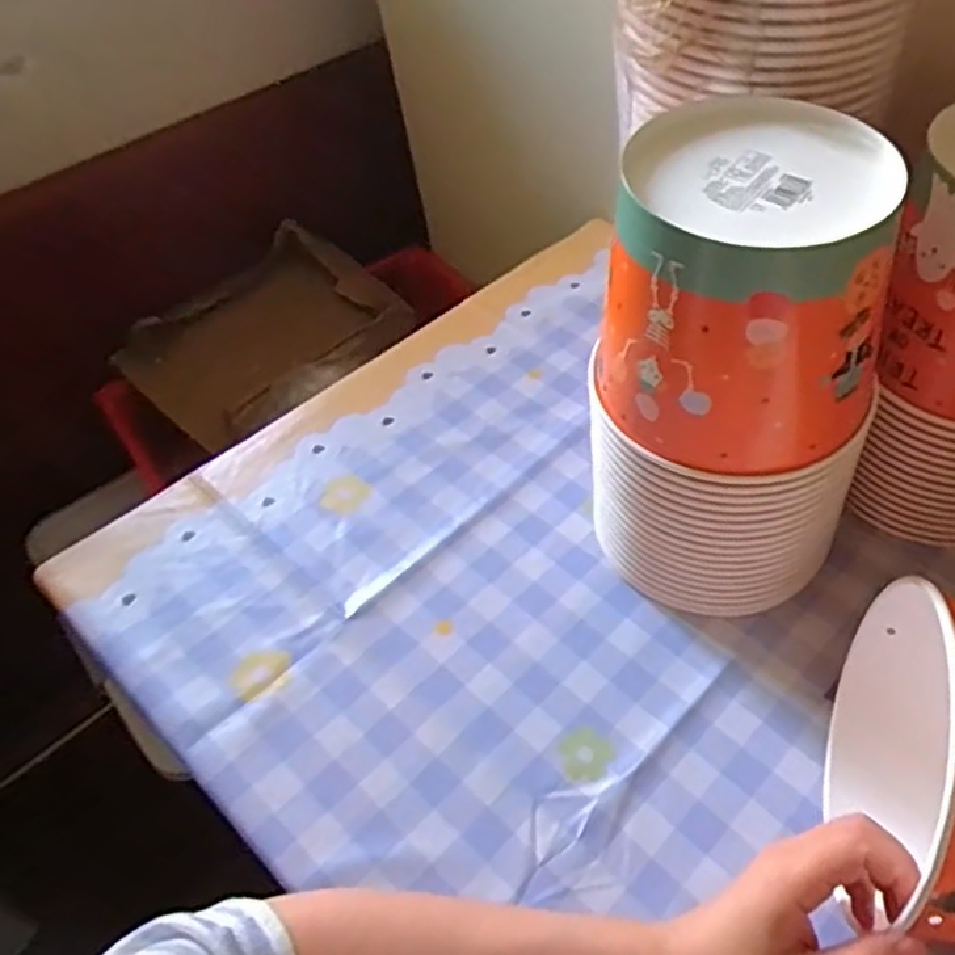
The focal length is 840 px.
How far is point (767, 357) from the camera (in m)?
0.41
